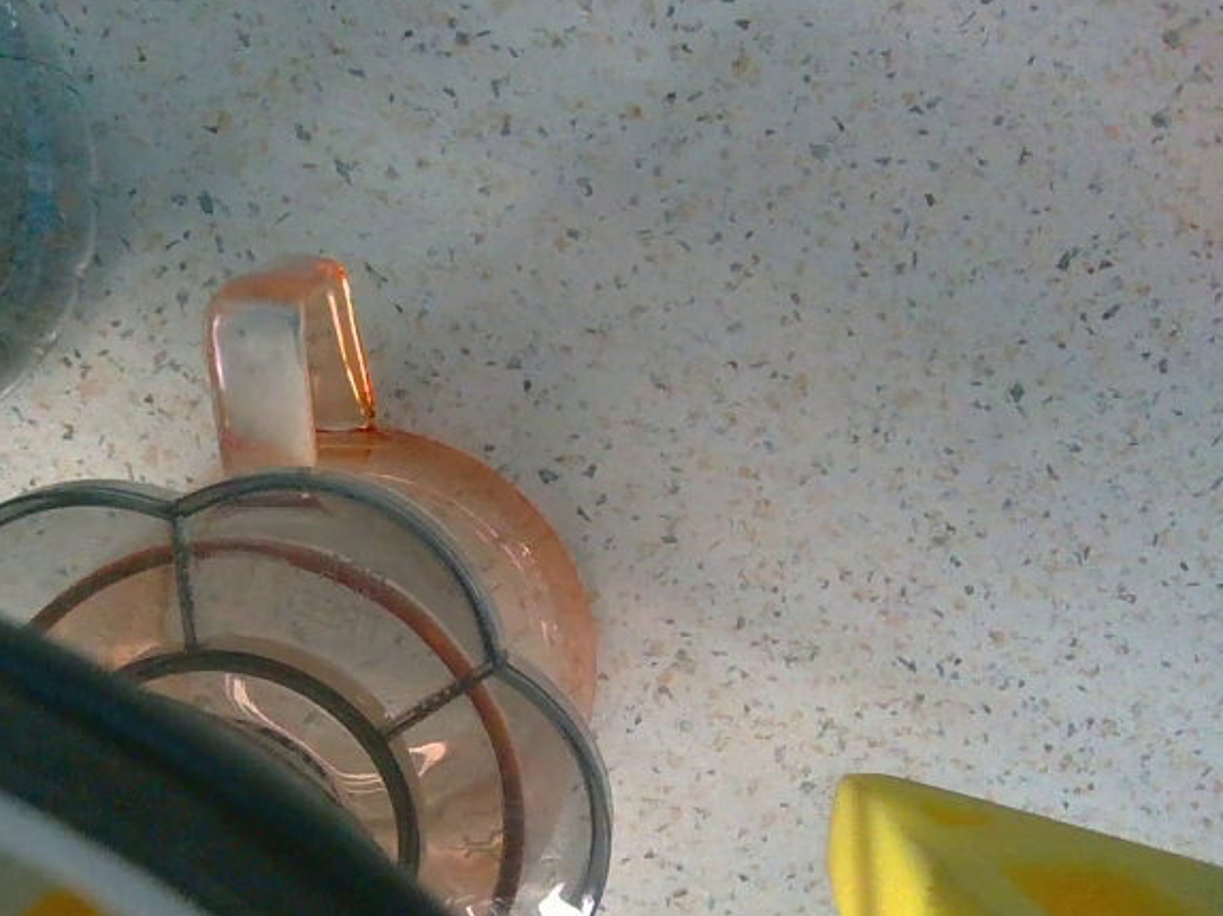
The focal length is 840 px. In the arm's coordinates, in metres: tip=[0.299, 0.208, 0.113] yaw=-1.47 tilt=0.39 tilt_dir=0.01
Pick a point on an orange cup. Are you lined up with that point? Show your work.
Orange cup: at (531, 554)
Going straight down, the gripper lands at: (552, 776)
Error right in the picture ≈ -0.001 m
Error up in the picture ≈ 0.017 m
Picture right, in the arm's axes = (cos(yaw), sin(yaw)) = (cos(-1.47), sin(-1.47)) = (0.101, -0.995)
Picture up, in the arm's axes = (-sin(yaw), cos(yaw)) = (0.995, 0.101)
Move = error right · picture right + error up · picture up = -0.001 · (0.101, -0.995) + 0.017 · (0.995, 0.101) = (0.017, 0.003) m
New position = tip + move = (0.299, 0.208) + (0.017, 0.003) = (0.316, 0.211) m
Length of the move = √(0.017² + 0.003²) = 0.017 m
Lined up (within 0.02 m)? 0.017 < 0.02, so yes
